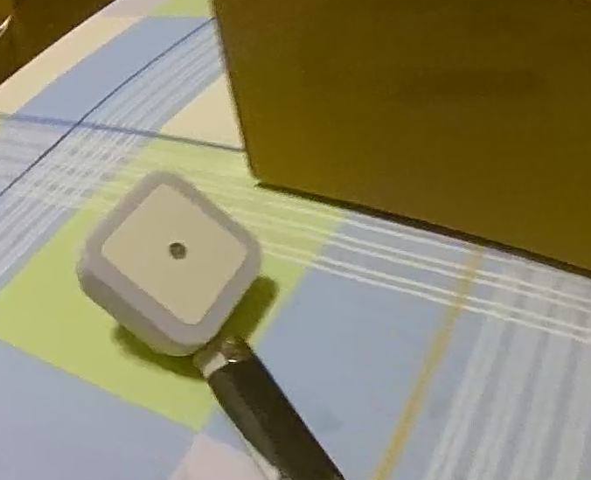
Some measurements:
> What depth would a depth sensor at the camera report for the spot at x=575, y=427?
around 219 mm
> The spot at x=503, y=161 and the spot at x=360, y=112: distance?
around 66 mm
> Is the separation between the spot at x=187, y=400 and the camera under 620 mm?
yes
